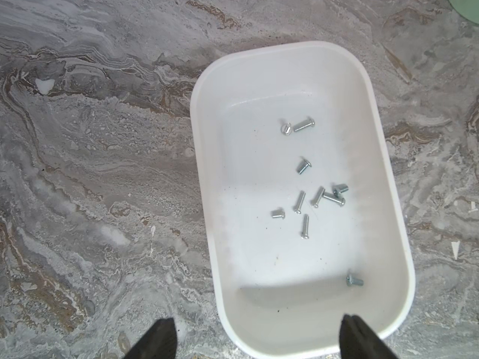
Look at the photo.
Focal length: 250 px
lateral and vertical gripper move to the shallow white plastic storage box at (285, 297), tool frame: Right by 2.8 centimetres; down by 12.5 centimetres.
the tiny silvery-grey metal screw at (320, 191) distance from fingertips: 19.0 centimetres.
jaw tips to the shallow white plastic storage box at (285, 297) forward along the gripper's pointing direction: 11.8 centimetres.
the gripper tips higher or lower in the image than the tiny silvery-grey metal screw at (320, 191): Lower.
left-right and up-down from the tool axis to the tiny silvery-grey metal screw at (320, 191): Right by 6.6 centimetres; down by 4.2 centimetres.
